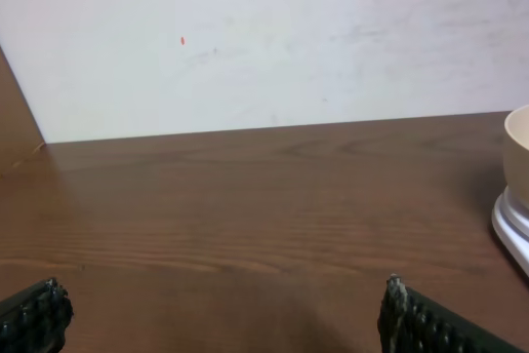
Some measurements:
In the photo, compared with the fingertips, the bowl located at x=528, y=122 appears higher.
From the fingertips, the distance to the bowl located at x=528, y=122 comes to 37.8 centimeters.
